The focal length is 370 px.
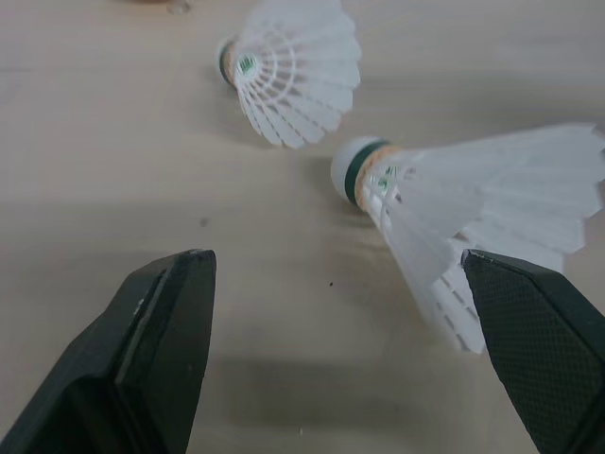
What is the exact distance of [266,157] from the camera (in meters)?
0.166

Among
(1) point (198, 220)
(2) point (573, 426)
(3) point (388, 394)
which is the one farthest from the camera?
(1) point (198, 220)

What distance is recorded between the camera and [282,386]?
96 millimetres

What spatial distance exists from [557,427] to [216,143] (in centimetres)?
15.7

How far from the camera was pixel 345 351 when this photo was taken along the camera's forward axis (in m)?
0.107

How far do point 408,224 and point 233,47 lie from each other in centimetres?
14.0

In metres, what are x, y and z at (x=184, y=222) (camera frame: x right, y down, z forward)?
(-0.044, -0.002, 0.137)

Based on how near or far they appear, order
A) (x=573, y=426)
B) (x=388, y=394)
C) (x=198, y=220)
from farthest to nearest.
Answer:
1. (x=198, y=220)
2. (x=388, y=394)
3. (x=573, y=426)

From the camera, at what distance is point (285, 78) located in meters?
0.184

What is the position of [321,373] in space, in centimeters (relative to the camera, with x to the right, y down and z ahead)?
(0.5, 4.0, 10.1)

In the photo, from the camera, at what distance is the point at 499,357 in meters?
0.084

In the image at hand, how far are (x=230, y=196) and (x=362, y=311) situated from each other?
0.069 m

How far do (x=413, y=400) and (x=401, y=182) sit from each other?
0.065m

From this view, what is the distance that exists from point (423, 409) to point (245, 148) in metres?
0.127

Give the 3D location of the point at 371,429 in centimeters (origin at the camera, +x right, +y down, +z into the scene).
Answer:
(1.6, 4.9, 9.0)

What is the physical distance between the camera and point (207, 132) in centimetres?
17.9

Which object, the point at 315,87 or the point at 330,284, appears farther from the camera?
the point at 315,87

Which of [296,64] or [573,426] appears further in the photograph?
[296,64]

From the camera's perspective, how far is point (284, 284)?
4.82 inches

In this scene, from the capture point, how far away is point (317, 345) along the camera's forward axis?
10.7cm

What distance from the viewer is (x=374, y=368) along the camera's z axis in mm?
103

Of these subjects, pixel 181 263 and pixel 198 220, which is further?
pixel 198 220

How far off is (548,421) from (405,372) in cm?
3.8
